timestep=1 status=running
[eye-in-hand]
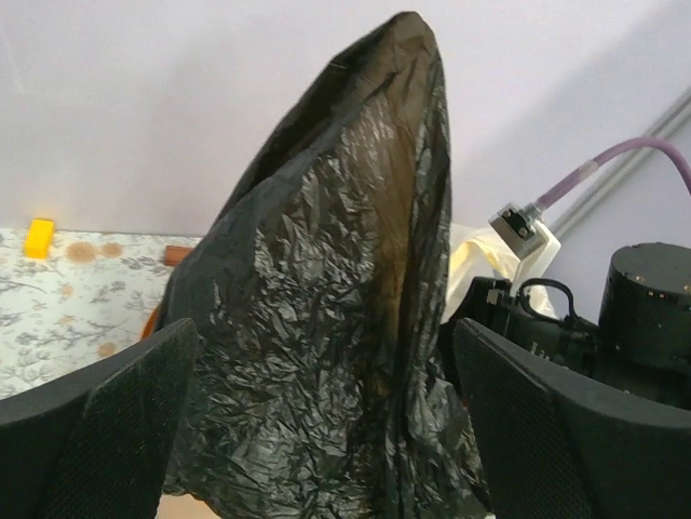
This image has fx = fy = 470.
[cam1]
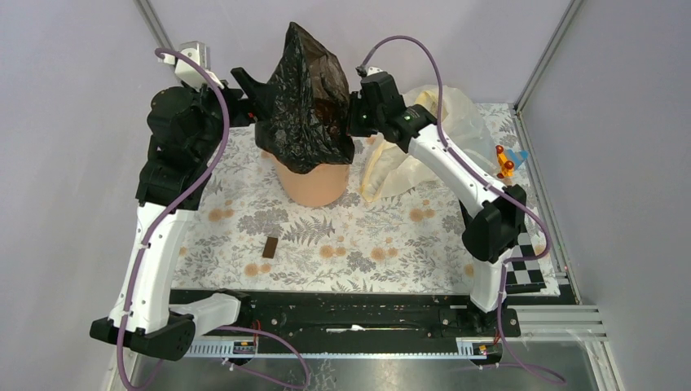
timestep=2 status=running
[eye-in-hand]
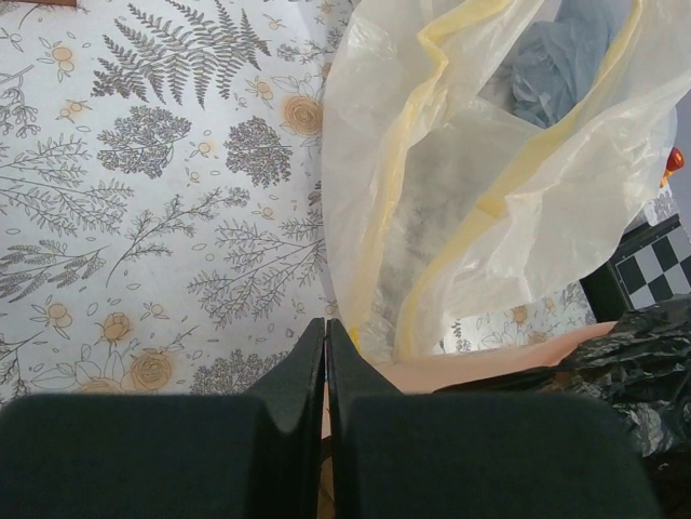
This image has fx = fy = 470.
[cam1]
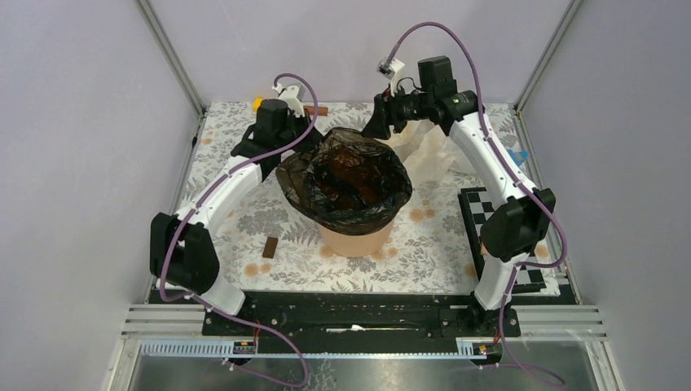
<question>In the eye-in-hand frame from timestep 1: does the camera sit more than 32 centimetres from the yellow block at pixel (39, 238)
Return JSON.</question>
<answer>{"result": true}</answer>
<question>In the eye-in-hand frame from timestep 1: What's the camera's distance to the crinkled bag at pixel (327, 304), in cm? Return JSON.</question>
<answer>{"result_cm": 23.6}</answer>
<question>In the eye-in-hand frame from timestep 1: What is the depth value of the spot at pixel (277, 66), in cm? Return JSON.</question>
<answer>{"result_cm": 54.3}</answer>
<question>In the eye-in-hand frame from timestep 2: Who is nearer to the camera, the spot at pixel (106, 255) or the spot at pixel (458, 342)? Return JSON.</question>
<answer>{"result": "spot at pixel (106, 255)"}</answer>
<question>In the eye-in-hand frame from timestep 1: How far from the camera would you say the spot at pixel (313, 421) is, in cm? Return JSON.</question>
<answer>{"result_cm": 24.6}</answer>
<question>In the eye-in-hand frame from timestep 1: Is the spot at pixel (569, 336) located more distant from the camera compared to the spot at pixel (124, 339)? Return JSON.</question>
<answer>{"result": false}</answer>
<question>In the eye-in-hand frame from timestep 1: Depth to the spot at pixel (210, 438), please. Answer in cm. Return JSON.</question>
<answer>{"result_cm": 24.2}</answer>
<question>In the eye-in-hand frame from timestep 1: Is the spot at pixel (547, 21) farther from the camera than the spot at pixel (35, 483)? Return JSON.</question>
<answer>{"result": true}</answer>
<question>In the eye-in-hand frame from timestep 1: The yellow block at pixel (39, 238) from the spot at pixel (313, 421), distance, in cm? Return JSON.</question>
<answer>{"result_cm": 56.3}</answer>
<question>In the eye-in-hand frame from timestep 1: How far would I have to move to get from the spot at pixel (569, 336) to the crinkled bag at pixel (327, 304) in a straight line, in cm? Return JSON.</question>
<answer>{"result_cm": 17.8}</answer>
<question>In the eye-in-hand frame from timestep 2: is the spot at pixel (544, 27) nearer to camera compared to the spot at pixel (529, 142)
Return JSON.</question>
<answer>{"result": false}</answer>
